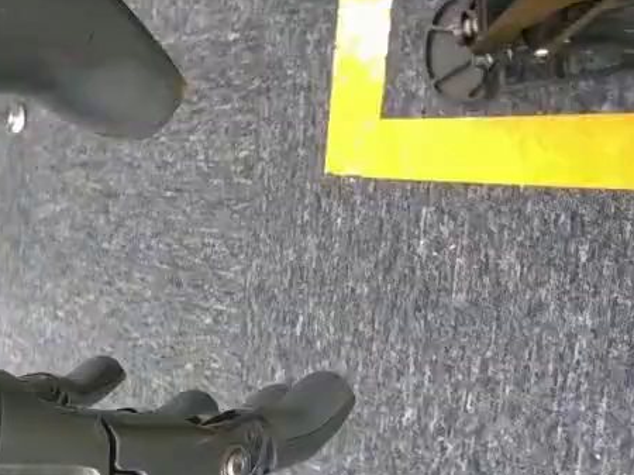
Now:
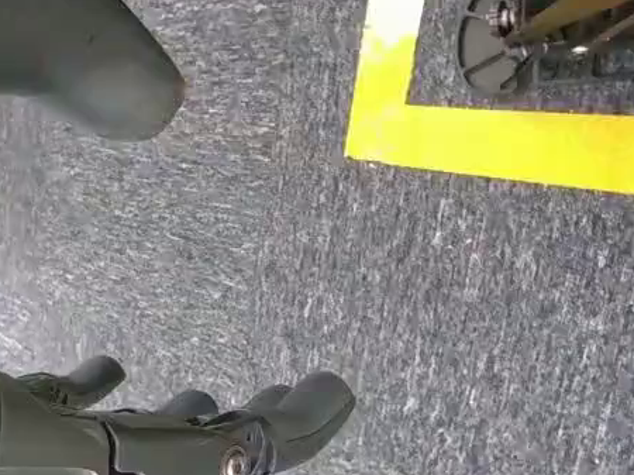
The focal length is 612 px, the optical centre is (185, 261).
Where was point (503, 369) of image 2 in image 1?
[497, 372]
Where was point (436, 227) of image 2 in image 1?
[419, 236]
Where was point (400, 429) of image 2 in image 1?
[400, 440]
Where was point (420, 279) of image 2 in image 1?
[408, 288]
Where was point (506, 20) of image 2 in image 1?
[469, 28]
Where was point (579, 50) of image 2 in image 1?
[541, 52]
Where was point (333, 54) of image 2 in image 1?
[306, 75]
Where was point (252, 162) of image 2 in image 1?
[235, 186]
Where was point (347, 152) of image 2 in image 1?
[327, 169]
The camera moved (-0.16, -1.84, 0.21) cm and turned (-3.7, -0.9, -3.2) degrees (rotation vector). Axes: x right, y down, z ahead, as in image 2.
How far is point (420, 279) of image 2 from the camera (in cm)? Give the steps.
Same point in image 1: (408, 288)
Lens distortion: small
Corrected for the turn = (408, 288) rotated by (3.7, 0.9, 3.2) degrees = (418, 261)
Disparity in y = 261 − 279 = -18 px
Pixels from centre = 261 − 261 = 0 px
Depth = (focal length × move down − pixels from centre × move ahead) / disparity = (612 × (-1.84) − 0 × 0.21) / (-18) = (-1126.08 − 0) / (-18) = -1126.08 / (-18) = 62.6 cm
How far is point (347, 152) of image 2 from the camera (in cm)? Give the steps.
Same point in image 1: (327, 169)
Lens distortion: small
Corrected for the turn = (327, 169) rotated by (3.7, 0.9, 3.2) degrees = (345, 136)
Disparity in y = 136 − 152 = -16 px
Pixels from centre = 136 − 261 = -125 px
Depth = (focal length × move down − pixels from centre × move ahead) / disparity = (612 × (-1.84) − (-125) × 0.21) / (-16) = (-1126.08 − (-26.25)) / (-16) = -1099.83 / (-16) = 68.7 cm
